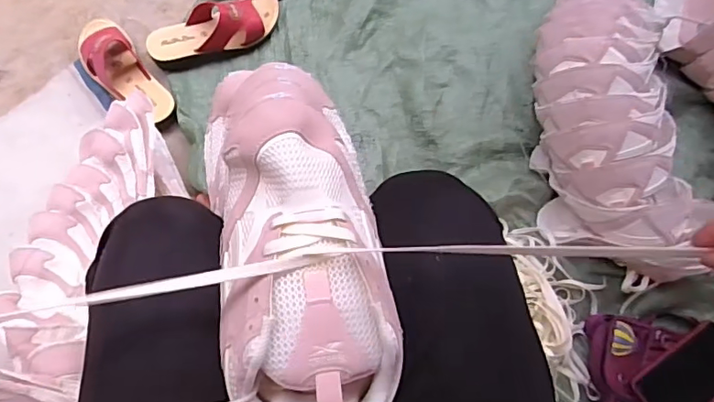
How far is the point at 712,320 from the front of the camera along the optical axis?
80.7 centimetres

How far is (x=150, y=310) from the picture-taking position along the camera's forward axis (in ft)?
1.145

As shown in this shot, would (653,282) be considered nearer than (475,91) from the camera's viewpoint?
Yes

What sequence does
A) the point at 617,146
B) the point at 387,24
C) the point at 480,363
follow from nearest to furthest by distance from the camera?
the point at 480,363 < the point at 617,146 < the point at 387,24

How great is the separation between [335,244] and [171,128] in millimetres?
567

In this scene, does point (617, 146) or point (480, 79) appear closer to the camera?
point (617, 146)

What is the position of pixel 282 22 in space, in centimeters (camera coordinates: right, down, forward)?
(-13.1, -31.1, 90.1)

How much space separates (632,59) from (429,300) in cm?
56.9

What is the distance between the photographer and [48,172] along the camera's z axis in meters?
0.805

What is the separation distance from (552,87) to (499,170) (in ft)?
0.475

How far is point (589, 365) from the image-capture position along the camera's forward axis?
76.9cm

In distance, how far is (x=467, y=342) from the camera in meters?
0.393

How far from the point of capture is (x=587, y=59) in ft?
2.541

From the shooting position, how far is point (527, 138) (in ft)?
2.845

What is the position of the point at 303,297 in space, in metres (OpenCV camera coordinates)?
(-0.035, 0.061, 0.336)

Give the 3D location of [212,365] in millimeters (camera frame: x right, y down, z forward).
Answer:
(-97, 109, 348)

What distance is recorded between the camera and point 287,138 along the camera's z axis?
1.178 ft

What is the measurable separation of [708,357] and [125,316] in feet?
2.617

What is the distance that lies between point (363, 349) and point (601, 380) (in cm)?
55.2

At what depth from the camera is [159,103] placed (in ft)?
2.626

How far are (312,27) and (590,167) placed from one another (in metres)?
0.494

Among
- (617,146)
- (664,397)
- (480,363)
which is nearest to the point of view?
(480,363)

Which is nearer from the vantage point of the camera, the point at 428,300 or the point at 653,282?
the point at 428,300
